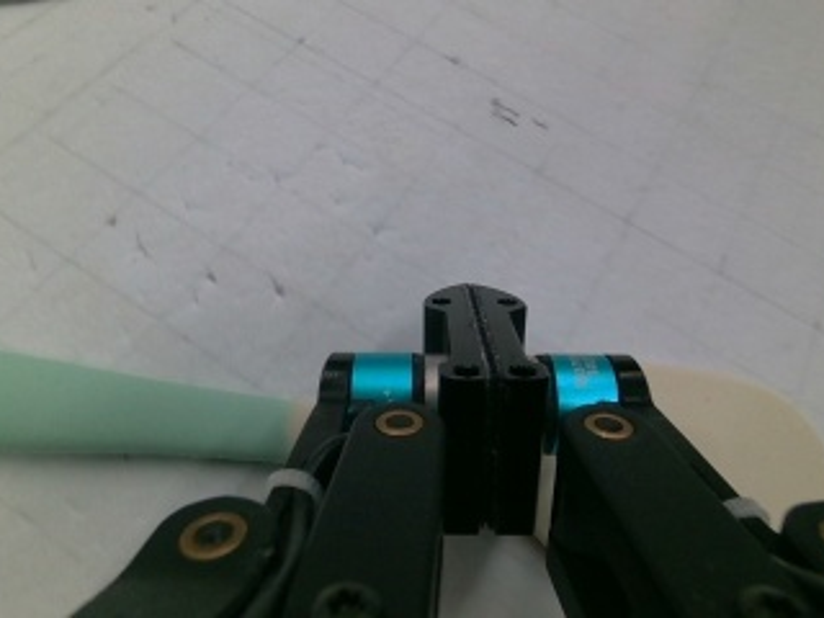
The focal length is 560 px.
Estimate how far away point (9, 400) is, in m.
0.086
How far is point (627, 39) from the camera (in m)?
0.160
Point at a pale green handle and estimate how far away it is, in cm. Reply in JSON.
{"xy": [63, 410], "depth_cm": 8.9}
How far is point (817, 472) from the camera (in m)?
0.101
